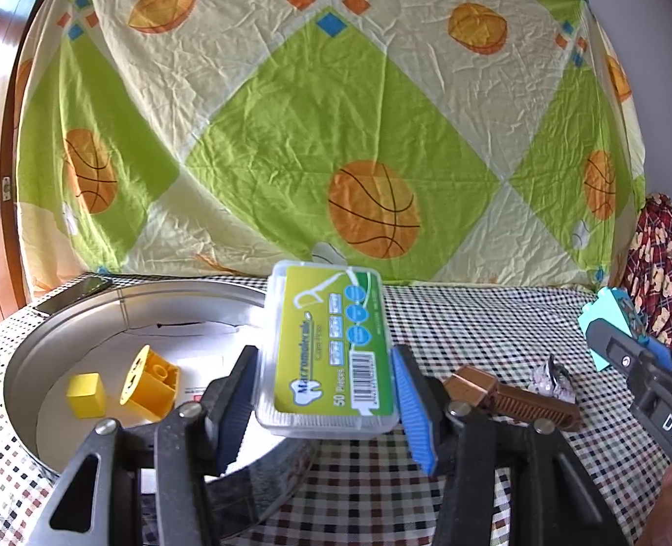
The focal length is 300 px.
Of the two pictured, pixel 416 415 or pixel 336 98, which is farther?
pixel 336 98

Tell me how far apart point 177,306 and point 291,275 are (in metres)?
0.244

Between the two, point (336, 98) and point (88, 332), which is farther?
point (336, 98)

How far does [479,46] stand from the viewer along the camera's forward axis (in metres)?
0.374

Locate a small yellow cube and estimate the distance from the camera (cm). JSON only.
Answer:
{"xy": [85, 394], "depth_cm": 15.6}

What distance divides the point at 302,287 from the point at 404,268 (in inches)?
16.16

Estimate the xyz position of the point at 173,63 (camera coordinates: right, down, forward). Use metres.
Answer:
(-0.259, -0.342, 0.342)

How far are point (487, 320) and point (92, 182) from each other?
708 millimetres

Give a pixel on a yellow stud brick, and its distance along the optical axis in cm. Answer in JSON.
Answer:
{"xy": [150, 382], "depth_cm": 17.2}

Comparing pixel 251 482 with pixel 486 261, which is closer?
pixel 251 482

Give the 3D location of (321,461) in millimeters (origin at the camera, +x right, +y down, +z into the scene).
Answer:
(-9, 133, 181)

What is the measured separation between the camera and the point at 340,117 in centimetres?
40.7

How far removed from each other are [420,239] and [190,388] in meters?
0.416

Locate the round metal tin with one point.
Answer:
(40, 332)

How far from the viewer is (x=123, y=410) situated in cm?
18.2

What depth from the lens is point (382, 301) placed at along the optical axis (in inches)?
5.25

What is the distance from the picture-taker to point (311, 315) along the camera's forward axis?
4.72 inches

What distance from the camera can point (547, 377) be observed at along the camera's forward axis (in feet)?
0.747

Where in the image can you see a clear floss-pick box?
[329,352]

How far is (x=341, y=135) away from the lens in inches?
16.39

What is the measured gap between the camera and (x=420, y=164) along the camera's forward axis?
442 millimetres
